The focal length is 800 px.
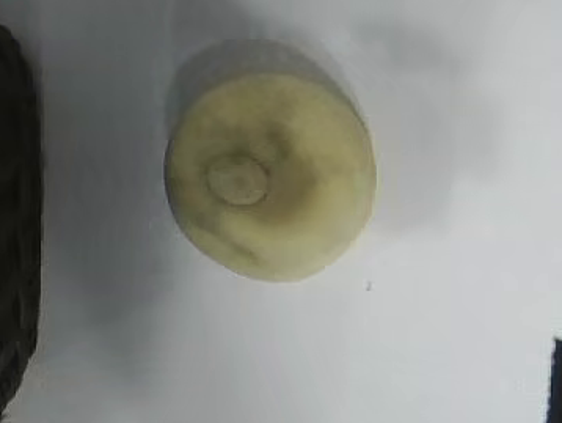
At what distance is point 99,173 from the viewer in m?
0.253

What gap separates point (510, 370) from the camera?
227mm

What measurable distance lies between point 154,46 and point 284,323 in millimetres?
92

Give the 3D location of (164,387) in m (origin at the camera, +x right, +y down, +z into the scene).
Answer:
(-0.037, 0.056, 0.258)

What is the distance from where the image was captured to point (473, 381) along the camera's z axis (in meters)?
0.229

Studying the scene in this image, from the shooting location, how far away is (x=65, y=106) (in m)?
0.252

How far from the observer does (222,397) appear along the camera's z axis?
252mm

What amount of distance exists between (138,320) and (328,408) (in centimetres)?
6.6

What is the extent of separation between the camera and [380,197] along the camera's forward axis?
0.229 meters

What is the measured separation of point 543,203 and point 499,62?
0.130 feet

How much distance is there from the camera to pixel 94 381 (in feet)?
0.865

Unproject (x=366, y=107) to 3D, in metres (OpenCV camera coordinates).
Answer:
(0.024, -0.029, 0.226)

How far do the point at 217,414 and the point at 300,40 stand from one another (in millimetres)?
118

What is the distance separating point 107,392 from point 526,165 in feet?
0.487

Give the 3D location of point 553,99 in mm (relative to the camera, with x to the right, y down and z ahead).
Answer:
(72, -29, 215)

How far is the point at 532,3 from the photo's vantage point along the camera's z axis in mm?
213

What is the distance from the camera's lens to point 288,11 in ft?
0.750

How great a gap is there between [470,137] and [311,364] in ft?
0.263
